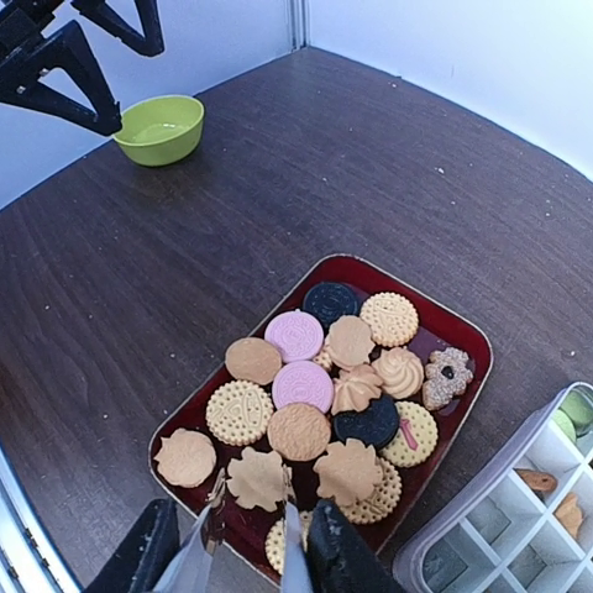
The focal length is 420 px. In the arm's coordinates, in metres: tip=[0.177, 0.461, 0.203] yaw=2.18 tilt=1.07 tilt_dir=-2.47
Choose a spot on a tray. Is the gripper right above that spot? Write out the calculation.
Tray: at (442, 328)
Spot straight below the gripper: (274, 549)
Error right in the picture ≈ 0.145 m
Error up in the picture ≈ 0.154 m
Picture right, in the arm's axes = (cos(yaw), sin(yaw)) = (cos(2.18), sin(2.18)) = (-0.572, 0.820)
Picture up, in the arm's axes = (-sin(yaw), cos(yaw)) = (-0.820, -0.572)
Move = error right * picture right + error up * picture up = 0.145 * (-0.572, 0.820) + 0.154 * (-0.820, -0.572) = (-0.209, 0.031) m
New position = tip + move = (0.177, 0.461) + (-0.209, 0.031) = (-0.032, 0.492) m
Length of the move = sqrt((-0.209)^2 + 0.031^2) = 0.211 m
Lined up (within 0.02 m)? 0.211 >= 0.02, so no
